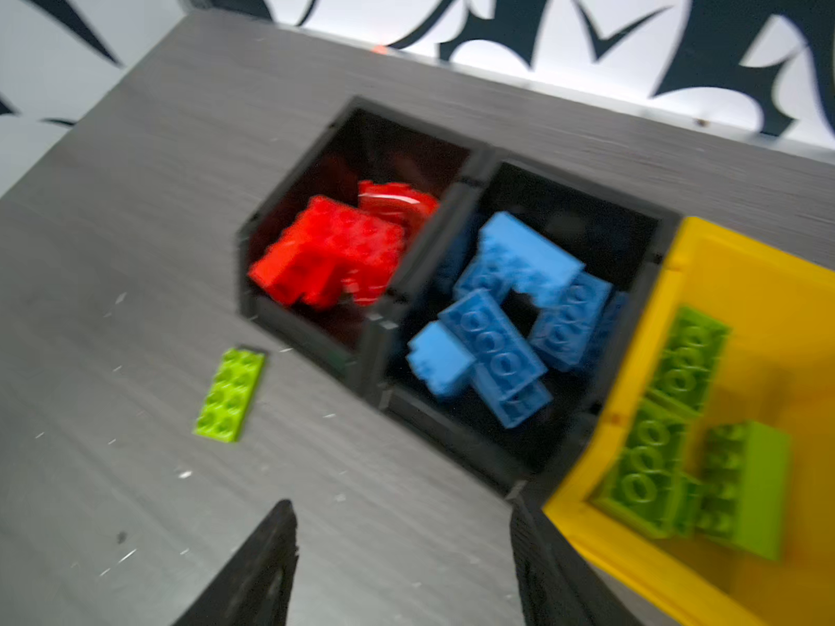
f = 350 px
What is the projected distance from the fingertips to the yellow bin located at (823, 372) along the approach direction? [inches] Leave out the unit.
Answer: 4.1
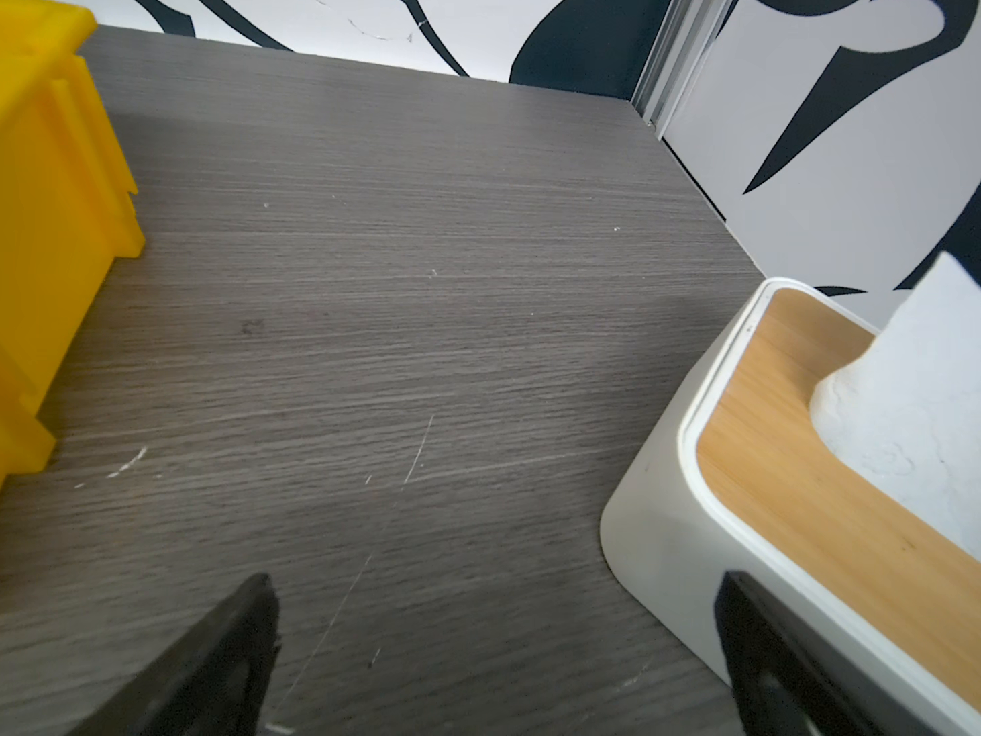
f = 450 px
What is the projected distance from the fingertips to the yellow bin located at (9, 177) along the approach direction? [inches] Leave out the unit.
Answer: 2.9
